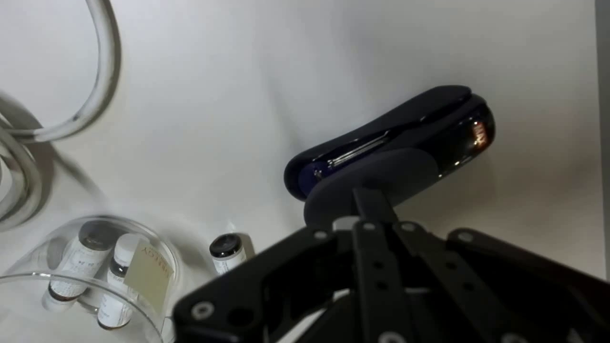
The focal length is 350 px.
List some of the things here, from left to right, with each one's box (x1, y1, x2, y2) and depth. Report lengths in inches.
1. white cable: [0, 129, 42, 232]; 9.0 in
2. clear glass beaker: [0, 215, 180, 343]; 10.0 in
3. white cable: [7, 0, 118, 143]; 8.5 in
4. small vial: [42, 221, 118, 312]; 9.3 in
5. small vial: [97, 233, 148, 330]; 10.3 in
6. small vial: [209, 233, 246, 274]; 10.0 in
7. black stapler: [284, 86, 495, 227]; 7.6 in

